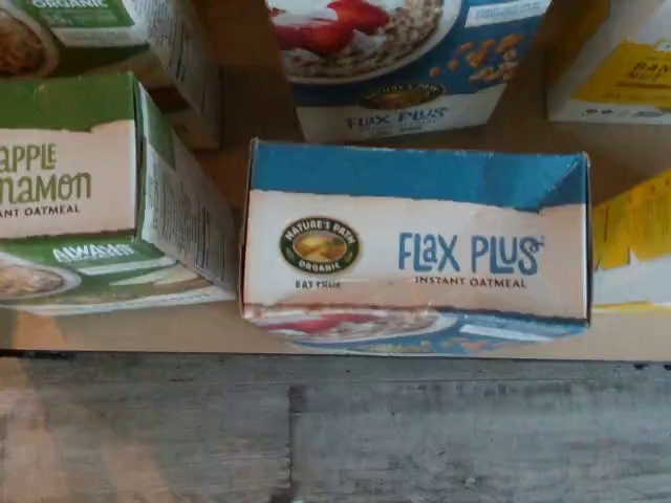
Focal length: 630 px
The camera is 43 cm above the shelf.
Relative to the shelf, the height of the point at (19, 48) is 16 cm.
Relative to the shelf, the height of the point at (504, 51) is 12 cm.
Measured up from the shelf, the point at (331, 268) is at 20 cm.
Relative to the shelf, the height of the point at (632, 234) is 12 cm.
